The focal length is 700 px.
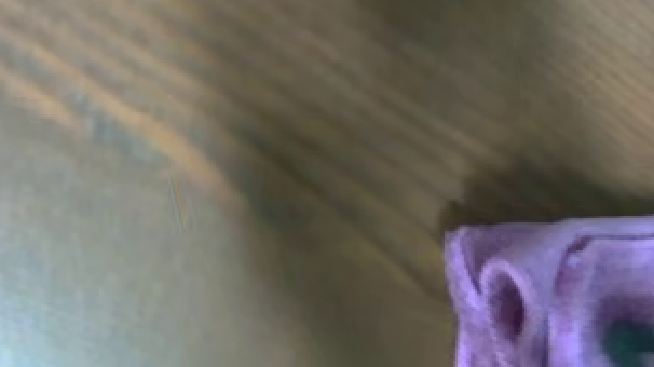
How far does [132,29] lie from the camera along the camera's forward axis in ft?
0.875

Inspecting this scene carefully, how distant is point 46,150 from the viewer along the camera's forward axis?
0.256m

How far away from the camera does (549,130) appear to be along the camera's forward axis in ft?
1.005

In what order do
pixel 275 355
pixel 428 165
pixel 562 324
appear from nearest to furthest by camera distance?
1. pixel 562 324
2. pixel 275 355
3. pixel 428 165

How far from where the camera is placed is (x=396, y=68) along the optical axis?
0.953 feet

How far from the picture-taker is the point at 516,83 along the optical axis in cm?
30.5

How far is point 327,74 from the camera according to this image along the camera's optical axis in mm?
283

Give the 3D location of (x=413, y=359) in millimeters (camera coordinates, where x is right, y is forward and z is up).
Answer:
(35, 280, -71)

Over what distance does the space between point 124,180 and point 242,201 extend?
0.041m

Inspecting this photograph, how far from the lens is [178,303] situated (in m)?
0.261

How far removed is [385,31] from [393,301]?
110 mm

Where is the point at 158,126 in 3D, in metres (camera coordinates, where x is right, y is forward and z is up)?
(-0.058, 0.266, 0.020)

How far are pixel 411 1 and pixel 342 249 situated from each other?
0.354 ft

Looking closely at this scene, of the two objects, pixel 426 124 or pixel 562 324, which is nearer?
pixel 562 324

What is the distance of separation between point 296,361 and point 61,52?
0.449 ft

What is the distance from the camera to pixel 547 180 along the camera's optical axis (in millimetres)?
304

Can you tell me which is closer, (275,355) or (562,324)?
(562,324)

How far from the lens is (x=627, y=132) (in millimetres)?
318

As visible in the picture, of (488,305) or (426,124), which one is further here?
(426,124)

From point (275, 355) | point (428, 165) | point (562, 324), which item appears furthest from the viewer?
point (428, 165)

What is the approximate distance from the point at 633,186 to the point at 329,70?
0.505 feet

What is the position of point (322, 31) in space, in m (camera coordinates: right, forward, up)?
(0.000, 0.284, 0.060)

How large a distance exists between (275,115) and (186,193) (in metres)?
0.044
